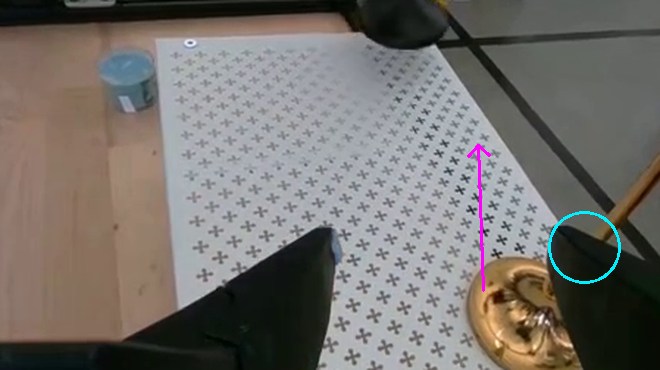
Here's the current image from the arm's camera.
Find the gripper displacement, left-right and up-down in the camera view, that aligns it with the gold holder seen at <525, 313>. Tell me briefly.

5.2 cm to the right and 9.2 cm down, roughly.

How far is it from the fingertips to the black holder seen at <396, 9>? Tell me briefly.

Something like 29.0 cm.

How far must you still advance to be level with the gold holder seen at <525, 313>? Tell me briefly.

Close to 9.4 cm.

